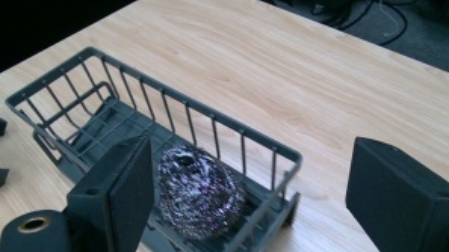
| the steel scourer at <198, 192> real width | 2.2 inches |
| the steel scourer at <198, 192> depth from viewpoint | 8.1 inches |
